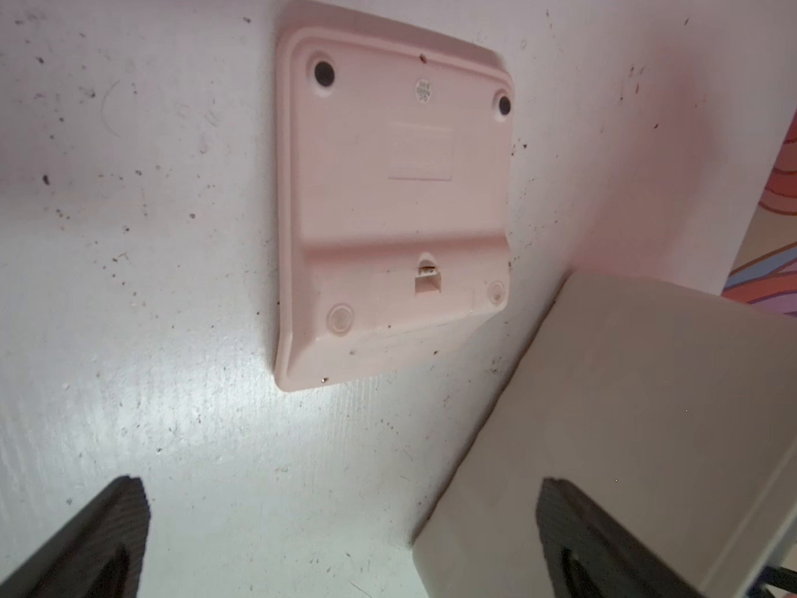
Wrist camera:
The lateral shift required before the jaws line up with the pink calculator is 1 centimetre right.
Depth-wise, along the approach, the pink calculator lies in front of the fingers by 10 centimetres.
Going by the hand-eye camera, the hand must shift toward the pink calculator up.
